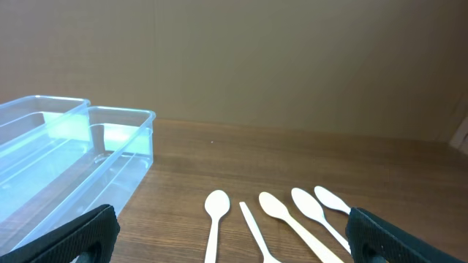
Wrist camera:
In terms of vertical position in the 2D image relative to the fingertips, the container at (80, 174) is further up.
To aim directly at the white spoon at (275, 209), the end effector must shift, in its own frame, down.
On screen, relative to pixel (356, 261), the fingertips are higher.
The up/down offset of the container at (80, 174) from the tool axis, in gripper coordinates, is 6.5 inches down.
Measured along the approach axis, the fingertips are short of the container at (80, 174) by 10.4 inches.
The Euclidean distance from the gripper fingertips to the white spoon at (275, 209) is 10.9 inches.
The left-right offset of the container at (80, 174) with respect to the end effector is 10.3 inches left.
